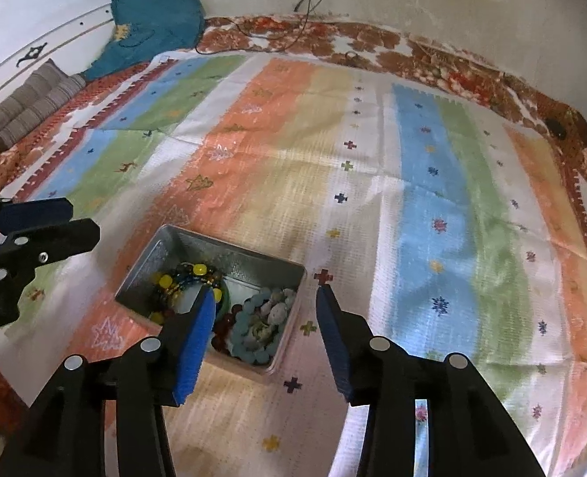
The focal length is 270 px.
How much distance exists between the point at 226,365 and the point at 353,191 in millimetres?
260

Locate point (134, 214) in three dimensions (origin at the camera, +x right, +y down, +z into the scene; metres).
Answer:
(-0.205, -0.030, 0.308)

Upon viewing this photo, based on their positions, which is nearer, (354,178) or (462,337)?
(462,337)

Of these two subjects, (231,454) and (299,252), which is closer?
(231,454)

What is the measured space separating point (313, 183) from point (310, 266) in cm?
12.3

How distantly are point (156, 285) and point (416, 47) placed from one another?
948 millimetres

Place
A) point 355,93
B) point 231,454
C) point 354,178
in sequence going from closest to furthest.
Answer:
point 231,454 < point 354,178 < point 355,93

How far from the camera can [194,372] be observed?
0.258 ft

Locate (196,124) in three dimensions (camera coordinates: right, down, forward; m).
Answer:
(-0.168, -0.200, 0.426)

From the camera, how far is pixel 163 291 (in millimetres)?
249

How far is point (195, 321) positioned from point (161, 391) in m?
0.033

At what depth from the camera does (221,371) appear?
217mm

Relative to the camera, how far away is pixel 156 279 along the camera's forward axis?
0.239 metres

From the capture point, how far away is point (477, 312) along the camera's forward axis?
0.259 meters

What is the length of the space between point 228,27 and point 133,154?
2.339 feet

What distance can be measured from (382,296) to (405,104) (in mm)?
452

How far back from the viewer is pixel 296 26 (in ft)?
2.426

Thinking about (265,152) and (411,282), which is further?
(265,152)

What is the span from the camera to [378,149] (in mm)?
400

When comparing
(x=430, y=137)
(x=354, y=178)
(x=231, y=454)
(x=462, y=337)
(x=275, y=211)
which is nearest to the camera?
(x=231, y=454)

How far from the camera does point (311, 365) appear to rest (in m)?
0.224

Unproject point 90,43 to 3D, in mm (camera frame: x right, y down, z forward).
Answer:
(-787, -774, 630)

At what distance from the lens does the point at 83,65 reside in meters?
0.641
